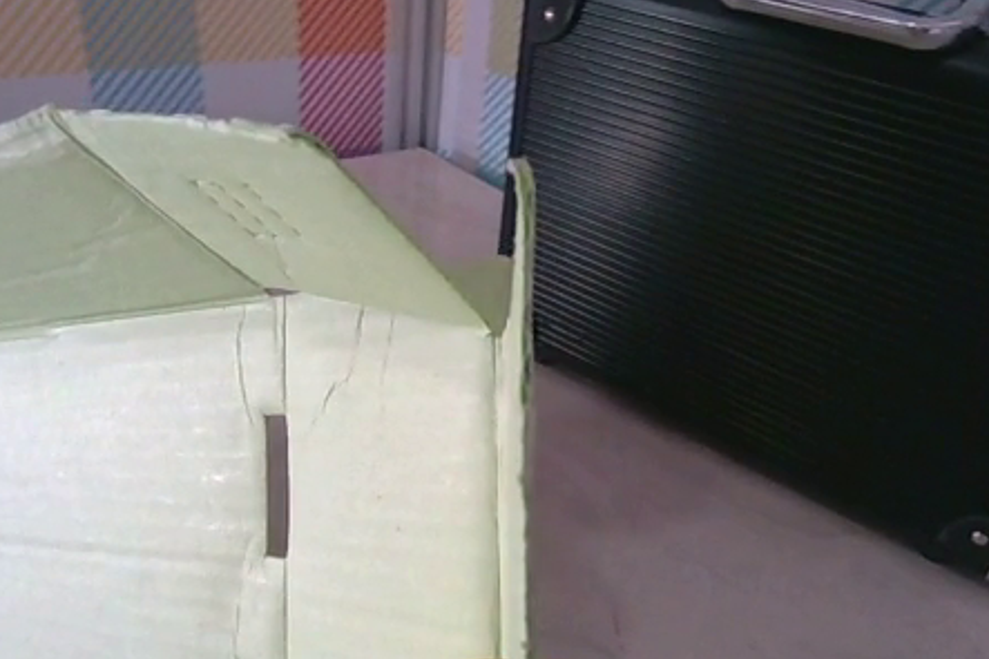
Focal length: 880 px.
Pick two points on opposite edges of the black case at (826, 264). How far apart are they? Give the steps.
Actual size ≈ 20.6 cm
Edge pixels: (761, 466), (907, 17)
Size in the image = √((907 - 761)² + (466 - 17)²) = 472 px
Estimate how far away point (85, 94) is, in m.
0.664
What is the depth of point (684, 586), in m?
0.369
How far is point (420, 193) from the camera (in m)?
0.718
